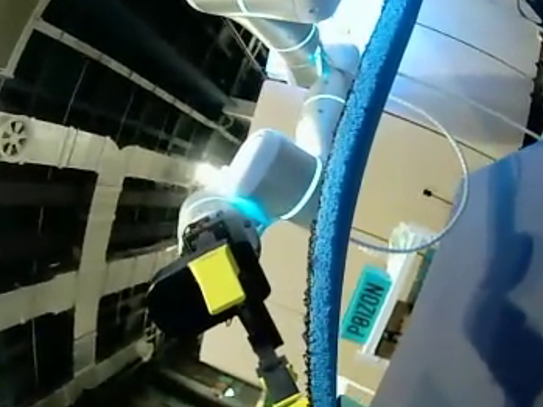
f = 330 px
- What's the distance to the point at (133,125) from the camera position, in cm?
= 504.8
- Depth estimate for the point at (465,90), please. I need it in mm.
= 1914
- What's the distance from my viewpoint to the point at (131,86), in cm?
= 470.7
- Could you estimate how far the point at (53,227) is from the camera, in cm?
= 412.7
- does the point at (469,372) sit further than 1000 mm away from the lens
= No
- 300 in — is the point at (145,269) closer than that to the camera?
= Yes
